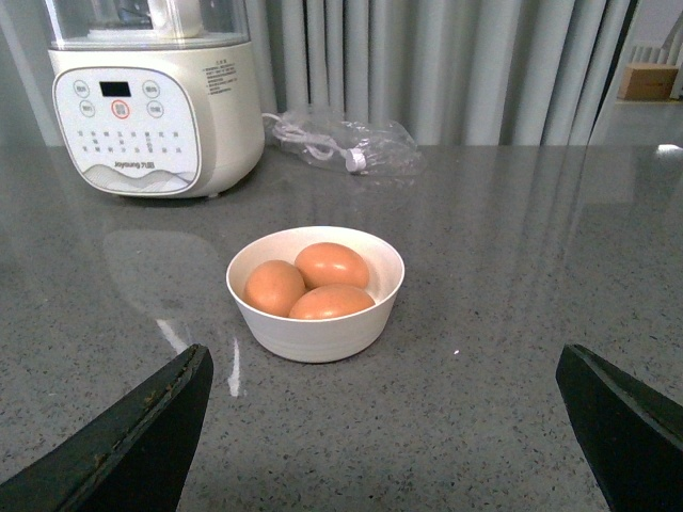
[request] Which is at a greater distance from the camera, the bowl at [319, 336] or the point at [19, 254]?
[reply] The point at [19, 254]
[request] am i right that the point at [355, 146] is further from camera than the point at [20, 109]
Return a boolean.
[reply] False
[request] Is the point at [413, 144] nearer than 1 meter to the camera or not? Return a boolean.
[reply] True
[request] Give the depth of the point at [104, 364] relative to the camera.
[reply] 0.277 meters
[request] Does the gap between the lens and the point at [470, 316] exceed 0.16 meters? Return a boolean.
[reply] True
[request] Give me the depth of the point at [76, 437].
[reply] 0.067 meters
